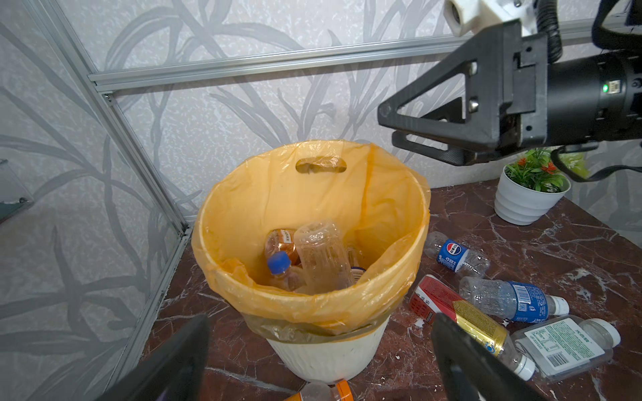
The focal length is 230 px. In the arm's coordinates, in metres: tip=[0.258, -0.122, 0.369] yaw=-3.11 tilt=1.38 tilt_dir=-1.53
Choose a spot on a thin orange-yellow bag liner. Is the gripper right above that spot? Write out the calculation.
Thin orange-yellow bag liner: at (313, 194)
Spot straight below the gripper: below the image
Offset right in the image ≈ -0.016 m
Offset up in the image ≈ 0.294 m
Image right, in the arm's axes = (cos(yaw), sin(yaw)) = (cos(-3.11), sin(-3.11)) = (-1.000, -0.032)
Image up, in the arm's axes = (-sin(yaw), cos(yaw)) = (0.032, -1.000)
Move = offset right * image right + offset up * image up = -0.016 * (-1.000, -0.032) + 0.294 * (0.032, -1.000) = (0.025, -0.293) m
Goal = tip + move = (0.258, -0.122) + (0.025, -0.293) = (0.283, -0.415) m
Length of the move = sqrt(0.025^2 + (-0.293)^2) = 0.294 m
Lined up (within 0.02 m)? 0.294 >= 0.02, so no
